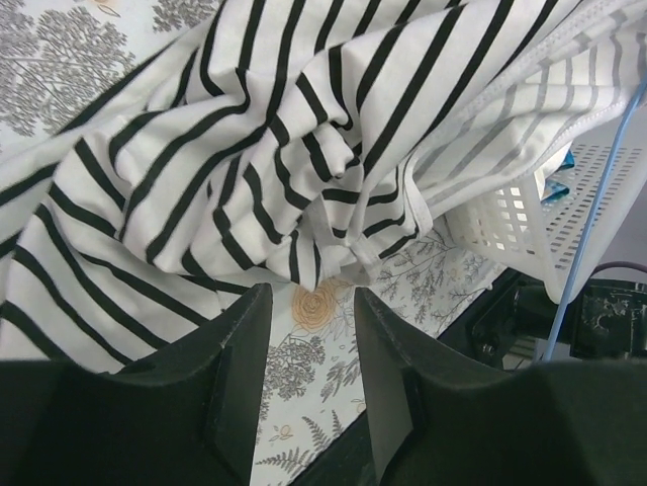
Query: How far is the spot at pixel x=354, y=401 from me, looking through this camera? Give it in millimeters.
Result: 316
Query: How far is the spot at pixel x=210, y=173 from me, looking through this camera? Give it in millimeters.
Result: 176
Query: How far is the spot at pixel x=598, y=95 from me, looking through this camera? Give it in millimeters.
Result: 208
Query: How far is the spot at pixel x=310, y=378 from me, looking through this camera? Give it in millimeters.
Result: 287
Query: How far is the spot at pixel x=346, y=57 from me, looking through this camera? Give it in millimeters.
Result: 160
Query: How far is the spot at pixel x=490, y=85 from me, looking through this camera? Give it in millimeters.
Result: 177
